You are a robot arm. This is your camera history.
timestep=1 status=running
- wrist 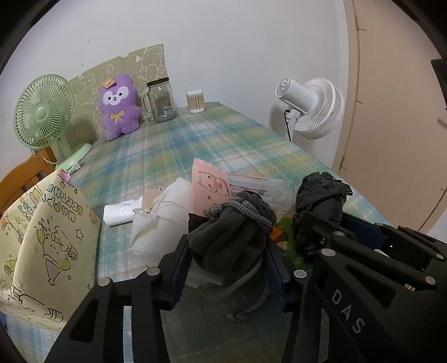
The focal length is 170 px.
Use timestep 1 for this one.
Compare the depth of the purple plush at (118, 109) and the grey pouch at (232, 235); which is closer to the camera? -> the grey pouch
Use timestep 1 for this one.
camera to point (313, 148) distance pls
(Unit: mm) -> 1020 mm
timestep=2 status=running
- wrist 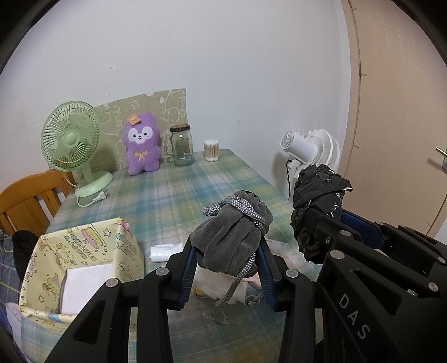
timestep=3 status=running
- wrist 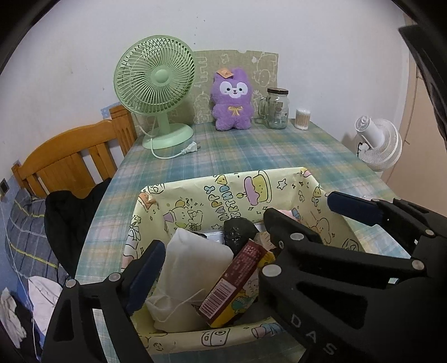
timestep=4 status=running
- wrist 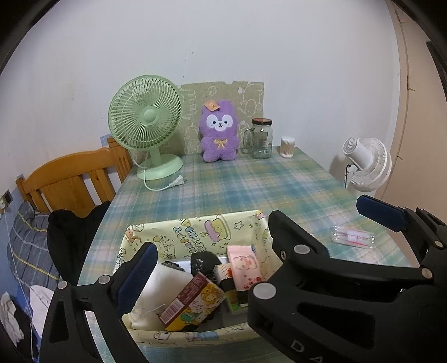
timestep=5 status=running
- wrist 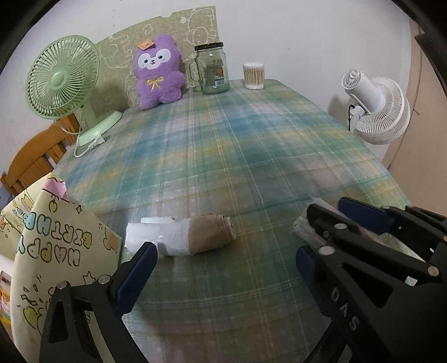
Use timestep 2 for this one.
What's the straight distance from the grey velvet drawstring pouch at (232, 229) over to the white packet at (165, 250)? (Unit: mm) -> 211 mm
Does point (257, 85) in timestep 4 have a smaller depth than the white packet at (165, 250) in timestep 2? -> nope
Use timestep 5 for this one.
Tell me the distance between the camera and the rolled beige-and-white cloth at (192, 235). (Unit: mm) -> 127 mm
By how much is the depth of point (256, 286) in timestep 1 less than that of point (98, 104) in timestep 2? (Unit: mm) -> 322 mm
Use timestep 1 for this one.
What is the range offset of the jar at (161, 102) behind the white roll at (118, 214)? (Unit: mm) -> 258 mm
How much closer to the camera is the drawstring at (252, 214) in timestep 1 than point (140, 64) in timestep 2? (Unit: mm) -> 334 mm
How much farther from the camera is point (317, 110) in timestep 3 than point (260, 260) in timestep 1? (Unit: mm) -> 524 mm
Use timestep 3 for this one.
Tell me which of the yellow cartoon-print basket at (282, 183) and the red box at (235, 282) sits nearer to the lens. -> the red box
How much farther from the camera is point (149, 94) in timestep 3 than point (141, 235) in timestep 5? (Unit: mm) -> 194 mm
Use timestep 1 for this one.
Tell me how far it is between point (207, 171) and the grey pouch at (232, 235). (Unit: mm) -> 84 mm
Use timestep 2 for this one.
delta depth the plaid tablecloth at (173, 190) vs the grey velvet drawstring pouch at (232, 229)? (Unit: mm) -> 359 mm
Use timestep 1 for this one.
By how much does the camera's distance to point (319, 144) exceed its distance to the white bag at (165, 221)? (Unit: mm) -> 890 mm
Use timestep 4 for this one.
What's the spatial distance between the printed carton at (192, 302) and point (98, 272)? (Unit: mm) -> 243 mm
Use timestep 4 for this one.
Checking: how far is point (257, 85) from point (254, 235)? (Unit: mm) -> 578 mm
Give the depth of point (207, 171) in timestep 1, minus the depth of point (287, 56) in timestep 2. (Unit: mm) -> -426 mm
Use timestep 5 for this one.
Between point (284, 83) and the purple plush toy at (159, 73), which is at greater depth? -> point (284, 83)
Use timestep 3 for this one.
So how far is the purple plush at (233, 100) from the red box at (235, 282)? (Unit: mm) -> 513 mm
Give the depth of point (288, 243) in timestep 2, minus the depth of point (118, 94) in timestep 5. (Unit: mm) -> -117 mm
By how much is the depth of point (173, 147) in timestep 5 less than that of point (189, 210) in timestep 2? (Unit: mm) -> 151 mm
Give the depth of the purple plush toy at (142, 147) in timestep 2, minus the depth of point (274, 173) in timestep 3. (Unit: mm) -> 338 mm
